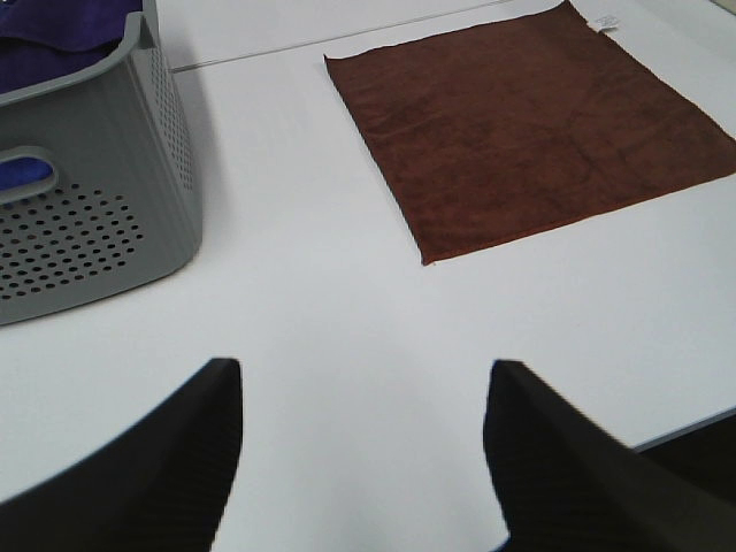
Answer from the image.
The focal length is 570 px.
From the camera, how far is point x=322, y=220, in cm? The camera is 50.4 cm from point x=322, y=220.
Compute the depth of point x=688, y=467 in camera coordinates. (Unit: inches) 14.1 in, roughly.
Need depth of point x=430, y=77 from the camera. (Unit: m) Somewhere near 0.642 m.
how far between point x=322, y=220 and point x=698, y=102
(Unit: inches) Roughly 16.0 in.
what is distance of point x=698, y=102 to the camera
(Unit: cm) Looks like 58.7 cm.
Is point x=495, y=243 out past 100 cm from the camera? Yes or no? no
